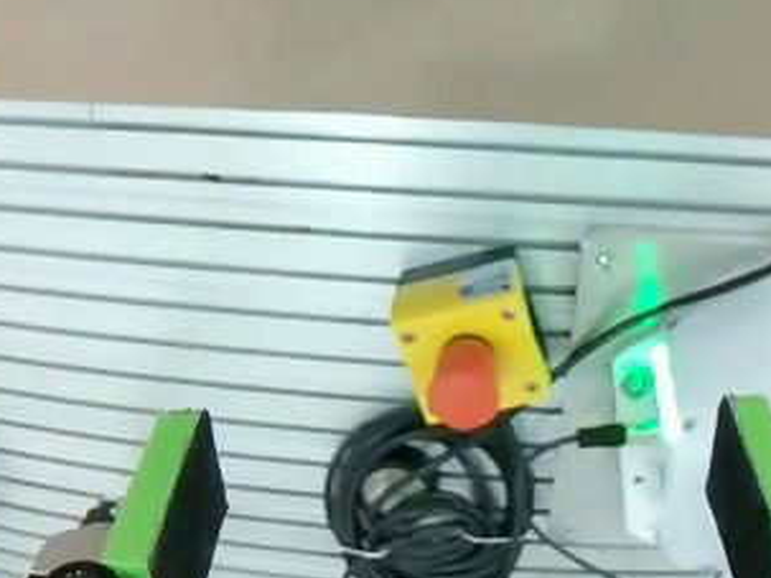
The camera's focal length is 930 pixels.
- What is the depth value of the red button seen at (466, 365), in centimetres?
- Looks like 47.5cm.
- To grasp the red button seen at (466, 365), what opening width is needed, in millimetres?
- I'd put it at 34mm.
